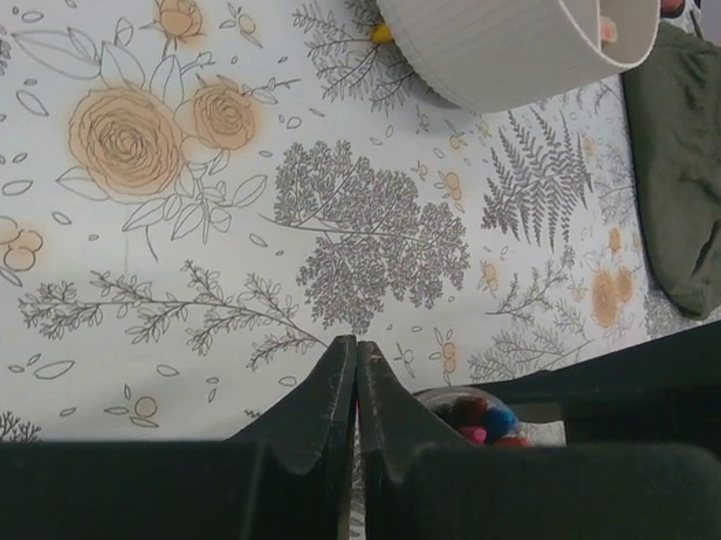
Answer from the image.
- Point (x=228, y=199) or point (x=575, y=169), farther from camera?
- Point (x=575, y=169)
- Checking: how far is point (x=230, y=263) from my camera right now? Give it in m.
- 0.211 meters
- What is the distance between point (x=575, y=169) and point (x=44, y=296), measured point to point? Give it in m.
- 0.367 meters
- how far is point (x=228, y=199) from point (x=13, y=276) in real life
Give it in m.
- 0.080 meters
